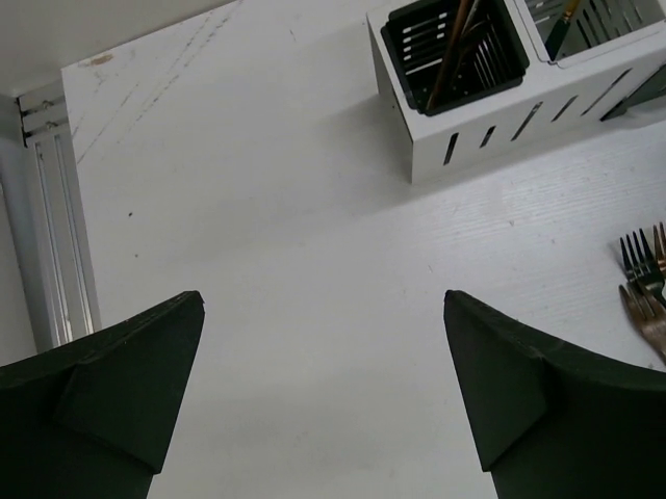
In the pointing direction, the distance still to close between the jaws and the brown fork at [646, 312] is 0.101 metres.
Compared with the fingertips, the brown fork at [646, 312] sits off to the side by 0.279 metres right.
